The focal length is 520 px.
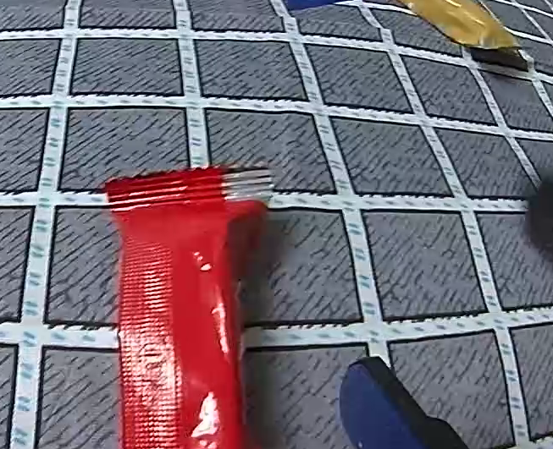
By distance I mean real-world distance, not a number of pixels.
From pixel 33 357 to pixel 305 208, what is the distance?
0.081 m

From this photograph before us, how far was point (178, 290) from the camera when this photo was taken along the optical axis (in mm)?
101

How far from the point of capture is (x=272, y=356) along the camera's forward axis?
119 mm

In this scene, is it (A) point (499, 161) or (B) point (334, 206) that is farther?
(A) point (499, 161)

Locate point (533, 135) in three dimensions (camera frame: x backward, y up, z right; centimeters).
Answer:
(-19.8, 3.5, 11.0)

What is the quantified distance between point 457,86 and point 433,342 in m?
0.115

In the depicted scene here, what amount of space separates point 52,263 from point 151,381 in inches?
1.75

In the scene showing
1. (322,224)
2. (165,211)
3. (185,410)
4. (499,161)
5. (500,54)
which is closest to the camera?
(185,410)

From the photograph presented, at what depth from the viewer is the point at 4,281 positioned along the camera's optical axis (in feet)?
0.363

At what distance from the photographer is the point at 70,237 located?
0.122 meters

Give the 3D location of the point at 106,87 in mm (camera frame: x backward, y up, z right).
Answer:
(-155, 44, -53)

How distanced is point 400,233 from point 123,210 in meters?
0.079

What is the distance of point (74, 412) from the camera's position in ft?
0.326

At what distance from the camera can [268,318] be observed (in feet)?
0.406

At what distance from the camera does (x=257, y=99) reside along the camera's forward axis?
16.7 centimetres

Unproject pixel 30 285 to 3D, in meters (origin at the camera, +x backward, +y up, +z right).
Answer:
(-0.112, -0.015, -0.057)

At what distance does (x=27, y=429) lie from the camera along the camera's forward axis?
0.094 m

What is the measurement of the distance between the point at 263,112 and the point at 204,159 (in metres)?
0.029

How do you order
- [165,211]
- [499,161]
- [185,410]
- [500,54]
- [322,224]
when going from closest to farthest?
[185,410] < [165,211] < [322,224] < [499,161] < [500,54]

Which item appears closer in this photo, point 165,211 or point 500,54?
point 165,211

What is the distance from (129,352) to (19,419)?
31 millimetres

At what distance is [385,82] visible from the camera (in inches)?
7.48

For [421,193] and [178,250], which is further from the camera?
[421,193]
